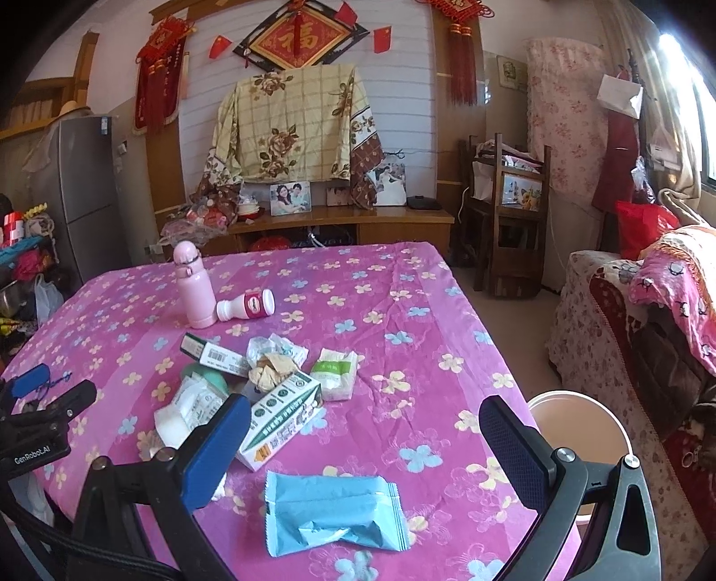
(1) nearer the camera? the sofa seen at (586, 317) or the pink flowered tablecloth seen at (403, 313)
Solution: the pink flowered tablecloth
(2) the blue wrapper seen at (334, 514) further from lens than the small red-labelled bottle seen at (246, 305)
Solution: no
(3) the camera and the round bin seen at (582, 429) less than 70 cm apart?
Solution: yes
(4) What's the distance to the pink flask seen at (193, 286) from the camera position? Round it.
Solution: around 43 cm
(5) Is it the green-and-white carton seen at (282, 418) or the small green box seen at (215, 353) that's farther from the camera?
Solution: the small green box
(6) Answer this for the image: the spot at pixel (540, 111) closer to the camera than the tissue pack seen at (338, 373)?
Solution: no
